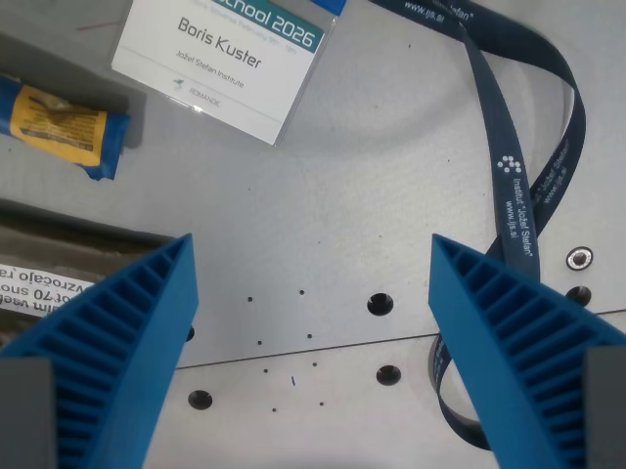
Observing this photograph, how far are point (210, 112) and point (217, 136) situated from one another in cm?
1.4

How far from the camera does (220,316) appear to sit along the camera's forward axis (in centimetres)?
41.0

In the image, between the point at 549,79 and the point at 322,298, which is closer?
the point at 549,79

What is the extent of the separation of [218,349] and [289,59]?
20.6cm

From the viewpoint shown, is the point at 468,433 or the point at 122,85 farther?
the point at 468,433

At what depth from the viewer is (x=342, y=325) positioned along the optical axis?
0.414 metres

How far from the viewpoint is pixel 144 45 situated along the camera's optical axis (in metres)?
0.335

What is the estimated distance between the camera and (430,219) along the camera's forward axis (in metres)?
0.382

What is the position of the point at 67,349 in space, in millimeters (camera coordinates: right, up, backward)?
(-43, -19, -103)

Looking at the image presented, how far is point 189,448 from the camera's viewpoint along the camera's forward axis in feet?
1.510

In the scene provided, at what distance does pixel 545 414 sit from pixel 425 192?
0.285m

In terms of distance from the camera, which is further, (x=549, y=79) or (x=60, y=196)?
(x=60, y=196)

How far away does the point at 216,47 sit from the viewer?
33.5 centimetres

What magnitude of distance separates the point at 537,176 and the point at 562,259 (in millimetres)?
64

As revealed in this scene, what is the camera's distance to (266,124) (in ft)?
1.161

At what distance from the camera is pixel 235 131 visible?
1.167 ft

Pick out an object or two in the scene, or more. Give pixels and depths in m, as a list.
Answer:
- white name badge card (220, 63): 0.339 m
- yellow printed label (64, 125): 0.323 m
- grey metal counter (372, 176): 0.369 m

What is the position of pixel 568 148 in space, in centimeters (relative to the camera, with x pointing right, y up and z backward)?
(15.0, 5.5, -35.5)
